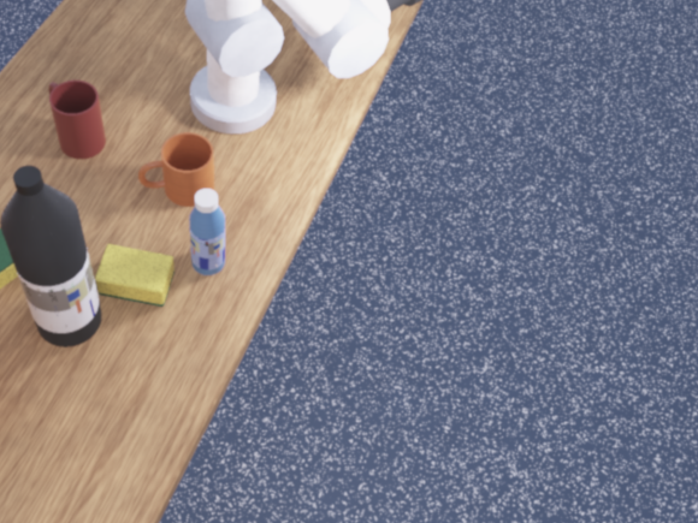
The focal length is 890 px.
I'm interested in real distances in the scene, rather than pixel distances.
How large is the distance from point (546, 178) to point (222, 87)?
1.448m

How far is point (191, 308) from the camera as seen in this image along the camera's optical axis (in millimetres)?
1223

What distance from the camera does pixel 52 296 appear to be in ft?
3.473

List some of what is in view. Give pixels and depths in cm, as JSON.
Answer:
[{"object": "mug", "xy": [78, 128], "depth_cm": 128.4}, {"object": "bottle", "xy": [51, 260], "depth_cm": 99.7}, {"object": "sponge", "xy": [135, 275], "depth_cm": 119.4}]

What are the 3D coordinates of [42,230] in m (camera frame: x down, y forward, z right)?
(-0.035, 0.966, -0.339)

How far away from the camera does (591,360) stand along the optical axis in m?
2.272

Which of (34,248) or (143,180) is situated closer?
(34,248)

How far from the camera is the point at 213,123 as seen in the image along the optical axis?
138.6cm

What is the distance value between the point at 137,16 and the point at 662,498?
156.3cm

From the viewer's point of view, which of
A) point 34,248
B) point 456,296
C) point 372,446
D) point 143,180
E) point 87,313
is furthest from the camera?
point 456,296

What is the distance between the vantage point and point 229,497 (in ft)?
6.461

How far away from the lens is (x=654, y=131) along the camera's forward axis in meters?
2.737

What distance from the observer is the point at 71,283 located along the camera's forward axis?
3.458 ft

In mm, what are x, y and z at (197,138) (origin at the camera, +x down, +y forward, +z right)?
(-181, 1294, -222)

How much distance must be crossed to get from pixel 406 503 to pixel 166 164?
109.1 centimetres

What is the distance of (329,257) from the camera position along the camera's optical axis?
235.0 cm

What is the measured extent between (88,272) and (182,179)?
23.7 cm
